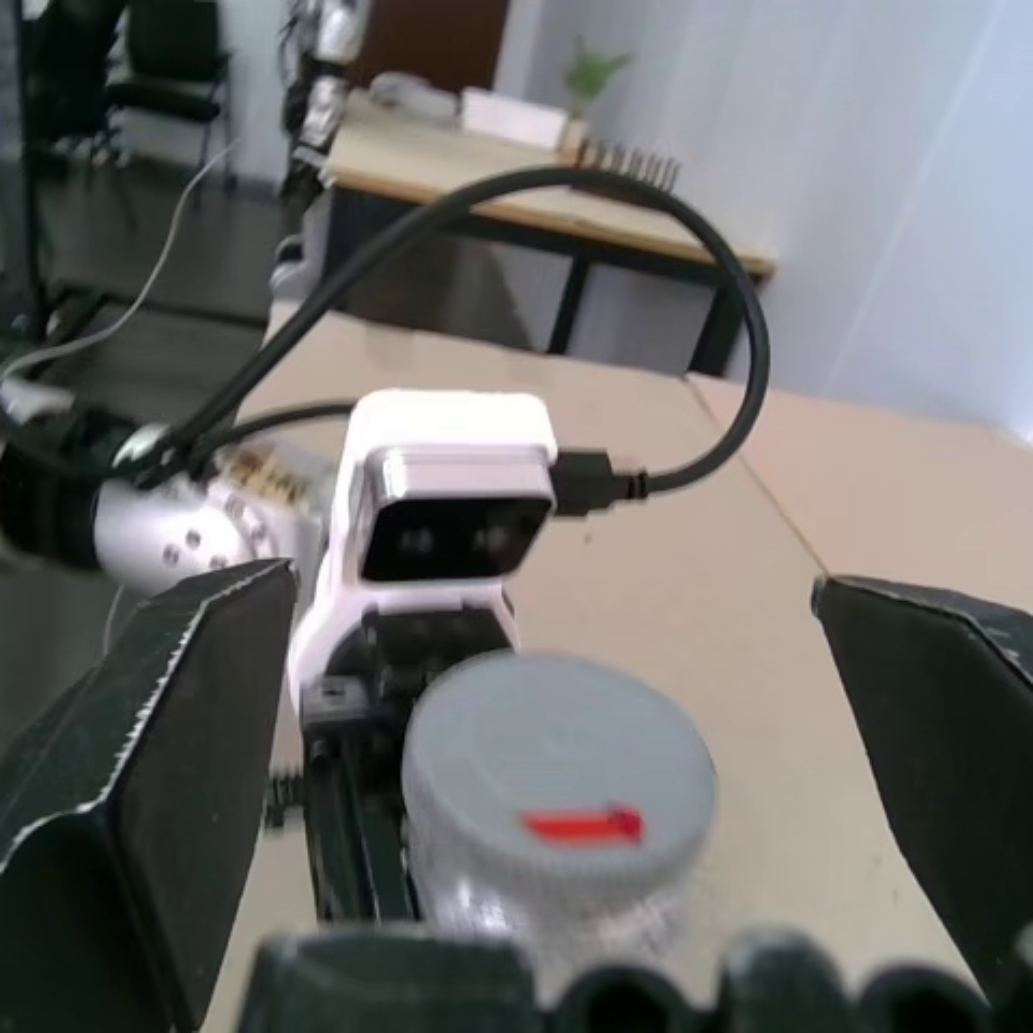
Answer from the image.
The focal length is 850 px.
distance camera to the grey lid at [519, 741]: 6 inches.
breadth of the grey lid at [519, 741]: 2 inches.
